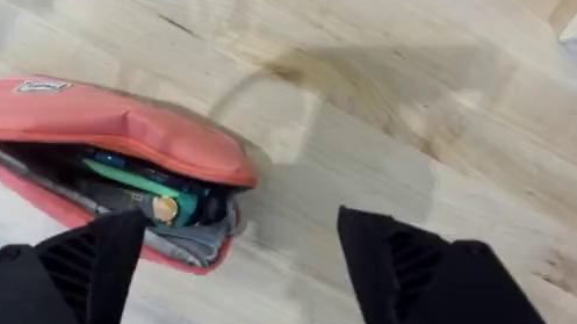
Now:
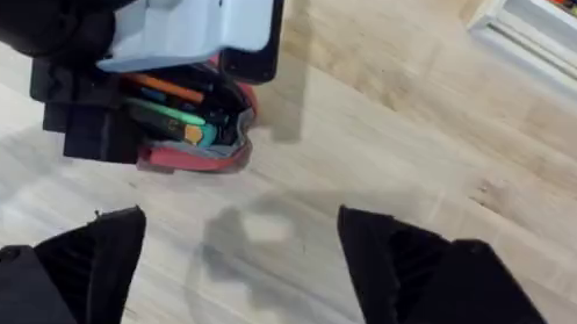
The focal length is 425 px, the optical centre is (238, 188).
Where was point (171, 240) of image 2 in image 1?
[154, 318]
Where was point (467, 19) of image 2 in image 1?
[561, 24]
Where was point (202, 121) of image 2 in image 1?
[176, 193]
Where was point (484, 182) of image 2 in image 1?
[555, 254]
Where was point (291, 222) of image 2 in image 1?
[299, 301]
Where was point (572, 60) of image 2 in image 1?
out of view
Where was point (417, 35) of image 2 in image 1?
[481, 52]
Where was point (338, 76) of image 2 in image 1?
[362, 114]
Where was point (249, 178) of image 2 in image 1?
[243, 248]
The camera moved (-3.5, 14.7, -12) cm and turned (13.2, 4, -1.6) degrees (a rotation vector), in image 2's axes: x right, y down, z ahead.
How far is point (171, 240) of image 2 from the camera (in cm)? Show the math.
In image 1: (154, 318)
Lens distortion: small
With the camera's turn undone = (154, 318) rotated by (-13.2, -4, 1.6) degrees = (106, 436)
Parallax in y = 436 - 240 = 196 px
Pixels from centre = 436 - 188 = 248 px
Depth = (focal length × move down - pixels from centre × move ahead) / parallax = (425 × 14.7 - 248 × (-12)) / 196 = (6247.5 - (-2976)) / 196 = 9223.5 / 196 = 47.1 cm
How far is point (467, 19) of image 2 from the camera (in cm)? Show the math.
In image 1: (561, 24)
Lens distortion: small
With the camera's turn undone = (561, 24) rotated by (-13.2, -4, 1.6) degrees = (503, 142)
Parallax in y = 142 - 19 = 123 px
Pixels from centre = 142 - 188 = -46 px
Depth = (focal length × move down - pixels from centre × move ahead) / parallax = (425 × 14.7 - (-46) × (-12)) / 123 = (6247.5 - 552) / 123 = 5695.5 / 123 = 46.3 cm
